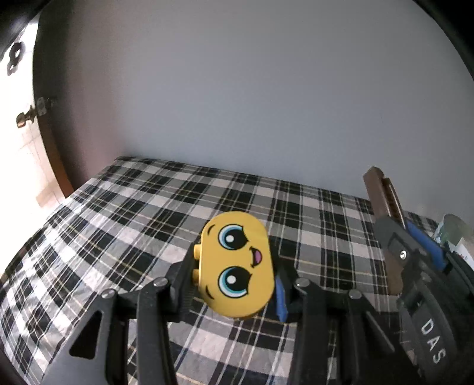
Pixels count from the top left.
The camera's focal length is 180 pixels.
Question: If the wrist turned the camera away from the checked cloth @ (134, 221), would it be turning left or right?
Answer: Right.

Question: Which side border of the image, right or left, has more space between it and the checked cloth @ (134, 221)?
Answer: Right.

